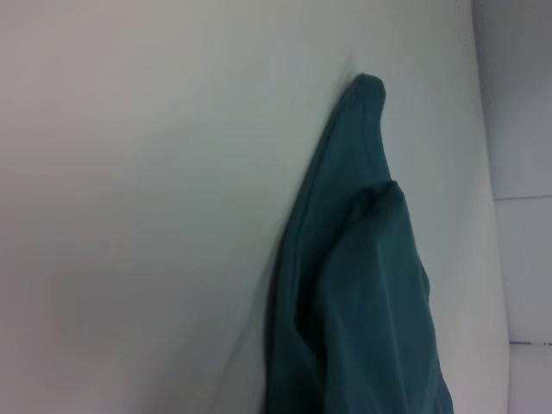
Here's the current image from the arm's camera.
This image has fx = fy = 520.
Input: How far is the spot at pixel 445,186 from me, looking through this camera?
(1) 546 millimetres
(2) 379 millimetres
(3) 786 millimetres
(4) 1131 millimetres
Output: 1
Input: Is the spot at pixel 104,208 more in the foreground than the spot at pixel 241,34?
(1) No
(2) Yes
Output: 2
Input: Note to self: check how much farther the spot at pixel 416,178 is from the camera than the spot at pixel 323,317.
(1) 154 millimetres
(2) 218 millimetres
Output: 2
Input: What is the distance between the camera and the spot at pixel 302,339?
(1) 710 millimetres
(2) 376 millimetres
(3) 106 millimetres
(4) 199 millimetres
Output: 4
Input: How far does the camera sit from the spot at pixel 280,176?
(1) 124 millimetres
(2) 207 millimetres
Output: 2
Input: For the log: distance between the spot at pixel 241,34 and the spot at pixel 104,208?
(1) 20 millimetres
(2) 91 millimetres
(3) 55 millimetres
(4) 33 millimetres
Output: 2
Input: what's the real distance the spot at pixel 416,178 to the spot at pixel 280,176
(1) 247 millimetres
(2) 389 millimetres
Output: 1
